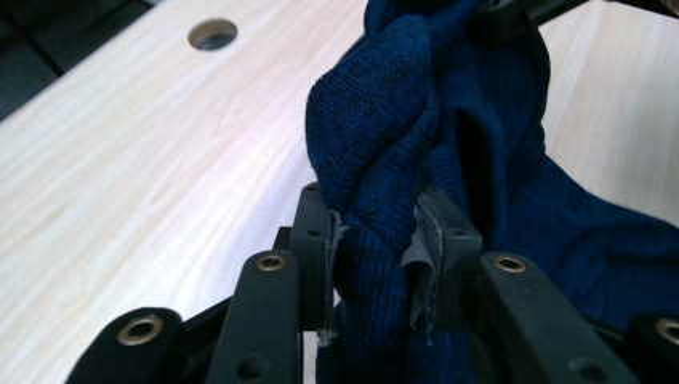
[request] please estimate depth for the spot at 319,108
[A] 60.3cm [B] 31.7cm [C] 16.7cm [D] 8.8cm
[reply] [D] 8.8cm
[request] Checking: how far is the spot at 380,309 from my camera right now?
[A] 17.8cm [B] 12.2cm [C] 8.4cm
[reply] [C] 8.4cm
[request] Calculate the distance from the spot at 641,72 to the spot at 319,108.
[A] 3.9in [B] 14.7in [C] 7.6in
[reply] [B] 14.7in
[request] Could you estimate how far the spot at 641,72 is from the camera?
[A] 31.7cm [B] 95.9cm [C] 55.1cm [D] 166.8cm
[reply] [A] 31.7cm
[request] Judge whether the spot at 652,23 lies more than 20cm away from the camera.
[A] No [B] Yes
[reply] [B] Yes
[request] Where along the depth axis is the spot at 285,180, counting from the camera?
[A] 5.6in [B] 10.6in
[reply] [B] 10.6in
